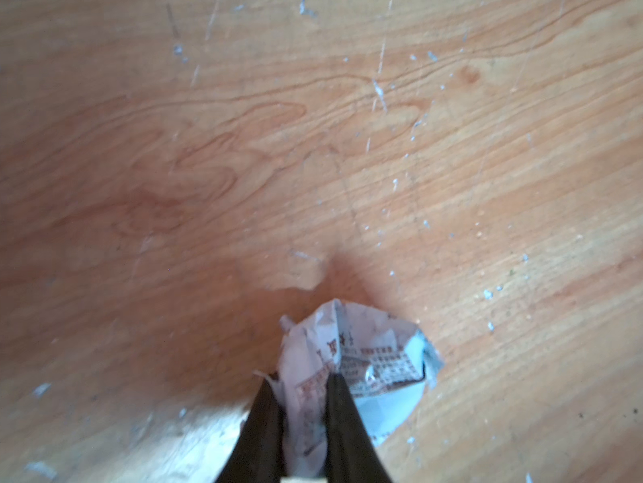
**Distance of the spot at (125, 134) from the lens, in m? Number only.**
0.089

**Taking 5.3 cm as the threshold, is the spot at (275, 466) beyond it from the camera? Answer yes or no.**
Yes.

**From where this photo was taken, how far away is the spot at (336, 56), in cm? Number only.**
11.0

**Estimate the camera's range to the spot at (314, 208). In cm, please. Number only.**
11.0

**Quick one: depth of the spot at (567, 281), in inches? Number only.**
5.9

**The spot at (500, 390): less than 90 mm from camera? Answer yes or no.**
No.

